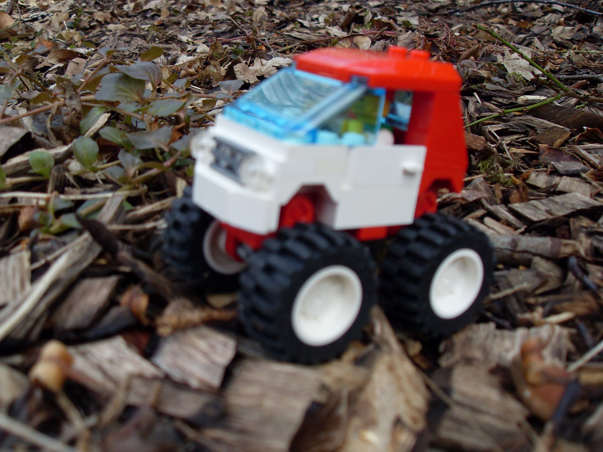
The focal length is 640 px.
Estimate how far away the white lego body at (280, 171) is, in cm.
15.6
